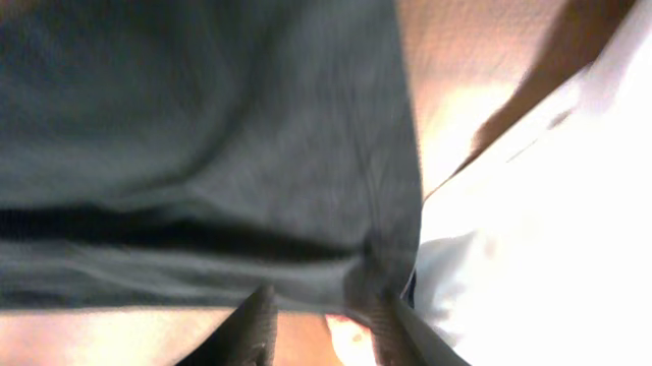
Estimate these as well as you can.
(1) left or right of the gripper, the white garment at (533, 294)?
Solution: Right!
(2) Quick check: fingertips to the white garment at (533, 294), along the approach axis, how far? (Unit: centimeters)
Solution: Approx. 4.7cm.
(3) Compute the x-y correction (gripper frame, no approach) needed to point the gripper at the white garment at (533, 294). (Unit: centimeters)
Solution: Right: 9.8cm, then down: 4.1cm.
